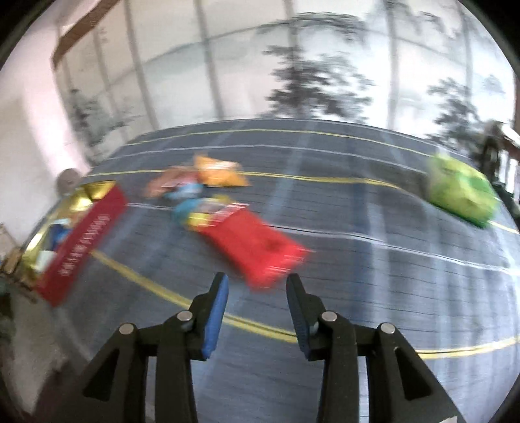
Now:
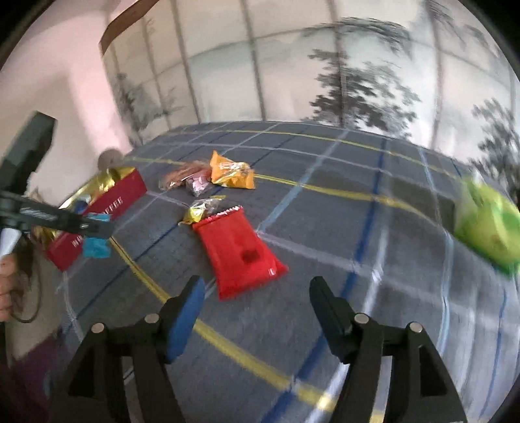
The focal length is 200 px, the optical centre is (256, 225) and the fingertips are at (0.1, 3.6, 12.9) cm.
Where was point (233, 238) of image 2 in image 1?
[248, 233]
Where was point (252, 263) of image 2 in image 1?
[275, 252]
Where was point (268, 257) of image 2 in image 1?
[288, 244]
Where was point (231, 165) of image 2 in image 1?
[219, 164]
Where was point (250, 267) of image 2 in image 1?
[275, 256]
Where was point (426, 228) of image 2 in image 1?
[406, 199]
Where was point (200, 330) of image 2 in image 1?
[233, 322]
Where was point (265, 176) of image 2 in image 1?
[249, 172]
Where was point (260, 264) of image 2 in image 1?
[284, 251]
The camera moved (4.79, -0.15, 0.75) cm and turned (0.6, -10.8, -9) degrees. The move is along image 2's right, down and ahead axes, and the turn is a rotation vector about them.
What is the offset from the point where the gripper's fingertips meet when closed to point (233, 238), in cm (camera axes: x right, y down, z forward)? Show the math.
Match in image 1: (248, 233)
Lens distortion: small
Corrected for the turn = (248, 233) rotated by (-0.6, 10.8, 9) degrees = (284, 237)
Shift in x = 284 - 233 = 51 px
Pixels from centre = 284 - 256 = 28 px
Depth = (focal length * move right - pixels from centre * move ahead) / shift = (200 * 4.79 - 28 * 0.75) / 51 = (958 - 21) / 51 = 937 / 51 = 18.4 cm
Right of the camera = (x - centre x) * depth / focal length = (233 - 256) * 18.4 / 200 = -2.1 cm
Down from the camera = (y - centre y) * depth / focal length = (238 - 225) * 18.4 / 200 = 1.2 cm
From the fingertips = (right, down, depth) - fingertips = (-2.1, 1.2, 18.4) - (0.1, 3.6, 12.9) = (-2.2, -2.4, 5.5) cm
Between the fingers? no
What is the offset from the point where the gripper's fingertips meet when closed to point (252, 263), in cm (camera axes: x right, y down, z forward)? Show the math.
Match in image 1: (275, 252)
Lens distortion: small
Corrected for the turn = (275, 252) rotated by (-0.6, 10.8, 9) degrees = (309, 261)
Shift in x = 309 - 252 = 57 px
Pixels from centre = 309 - 256 = 53 px
Depth = (focal length * move right - pixels from centre * move ahead) / shift = (200 * 4.79 - 53 * 0.75) / 57 = (958 - 39.75) / 57 = 918.25 / 57 = 16.1 cm
Right of the camera = (x - centre x) * depth / focal length = (252 - 256) * 16.1 / 200 = -0.3 cm
Down from the camera = (y - centre y) * depth / focal length = (263 - 225) * 16.1 / 200 = 3.1 cm
From the fingertips = (right, down, depth) - fingertips = (-0.3, 3.1, 16.1) - (0.1, 3.6, 12.9) = (-0.4, -0.5, 3.2) cm
Between the fingers? no
